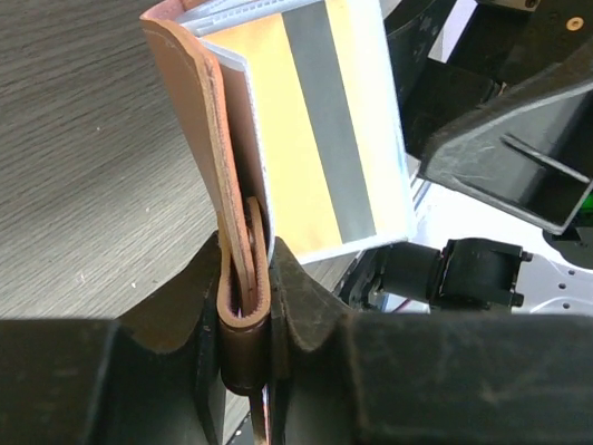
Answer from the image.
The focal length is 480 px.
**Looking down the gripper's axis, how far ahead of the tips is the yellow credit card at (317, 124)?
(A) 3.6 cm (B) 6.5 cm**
(A)

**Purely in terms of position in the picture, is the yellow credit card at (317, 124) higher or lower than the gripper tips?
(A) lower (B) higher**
(B)

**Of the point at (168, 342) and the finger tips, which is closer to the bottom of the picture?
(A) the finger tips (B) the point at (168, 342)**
(B)

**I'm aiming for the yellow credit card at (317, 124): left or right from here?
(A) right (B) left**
(A)

